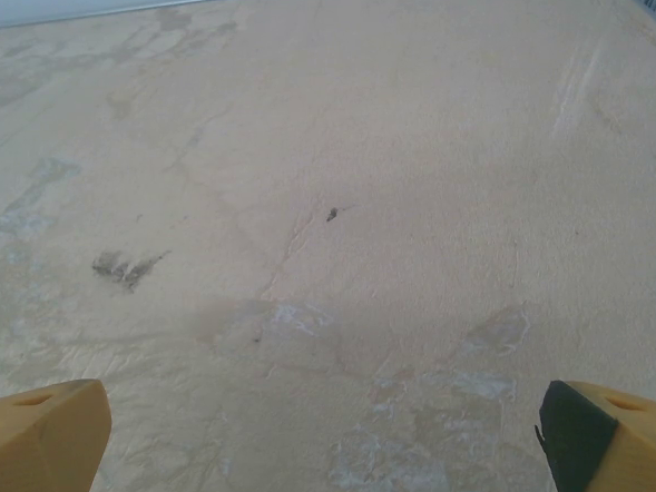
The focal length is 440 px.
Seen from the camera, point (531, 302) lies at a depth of seven inches.
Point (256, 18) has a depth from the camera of thirteen inches.
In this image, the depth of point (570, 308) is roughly seven inches.
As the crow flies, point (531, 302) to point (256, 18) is eleven inches.
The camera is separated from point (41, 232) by nine inches.
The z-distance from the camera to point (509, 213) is eight inches.
